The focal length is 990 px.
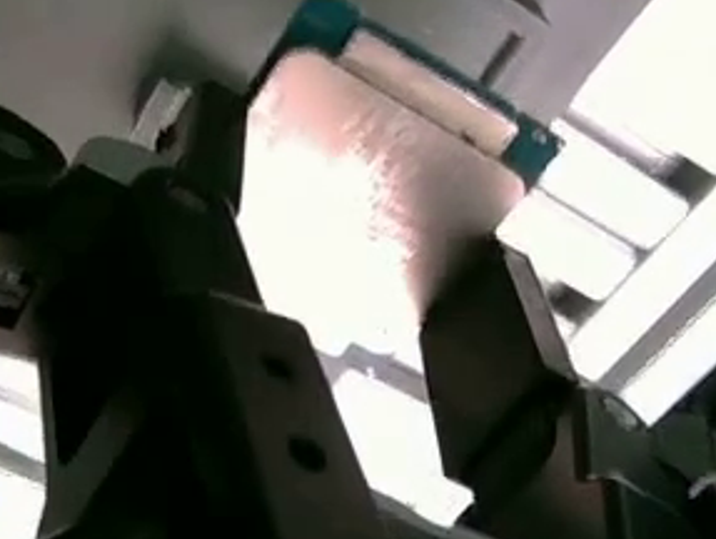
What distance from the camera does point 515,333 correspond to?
142 millimetres

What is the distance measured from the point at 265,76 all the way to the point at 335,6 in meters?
0.014

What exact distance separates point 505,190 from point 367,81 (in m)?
0.027

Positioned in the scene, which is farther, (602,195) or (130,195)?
(602,195)

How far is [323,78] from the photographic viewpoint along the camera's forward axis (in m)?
0.140

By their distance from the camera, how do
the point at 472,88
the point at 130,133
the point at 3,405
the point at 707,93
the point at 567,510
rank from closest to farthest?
the point at 567,510 → the point at 472,88 → the point at 130,133 → the point at 707,93 → the point at 3,405

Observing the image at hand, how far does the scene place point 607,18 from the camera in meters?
0.198

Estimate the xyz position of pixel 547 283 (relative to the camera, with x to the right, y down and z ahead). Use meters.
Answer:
(0.045, 0.003, 0.241)

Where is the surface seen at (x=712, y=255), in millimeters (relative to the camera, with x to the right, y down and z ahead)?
(83, -3, 237)

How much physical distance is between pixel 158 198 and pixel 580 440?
5.6 cm

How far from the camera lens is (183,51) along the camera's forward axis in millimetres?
197

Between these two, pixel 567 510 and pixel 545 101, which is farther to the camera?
pixel 545 101

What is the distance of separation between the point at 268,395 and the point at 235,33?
0.415 ft

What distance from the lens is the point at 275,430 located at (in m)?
0.081

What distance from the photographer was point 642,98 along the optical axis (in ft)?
0.705

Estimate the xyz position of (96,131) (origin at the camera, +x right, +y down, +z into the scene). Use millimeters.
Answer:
(-55, -29, 205)

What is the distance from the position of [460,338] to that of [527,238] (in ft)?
0.278

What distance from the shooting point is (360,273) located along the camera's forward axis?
6.22 inches

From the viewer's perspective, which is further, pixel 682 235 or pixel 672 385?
pixel 672 385

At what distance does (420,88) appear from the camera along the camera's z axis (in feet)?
0.473

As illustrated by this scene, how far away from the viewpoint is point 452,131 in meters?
0.147

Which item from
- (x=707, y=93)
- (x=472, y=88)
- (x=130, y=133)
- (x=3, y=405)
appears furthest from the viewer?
(x=3, y=405)
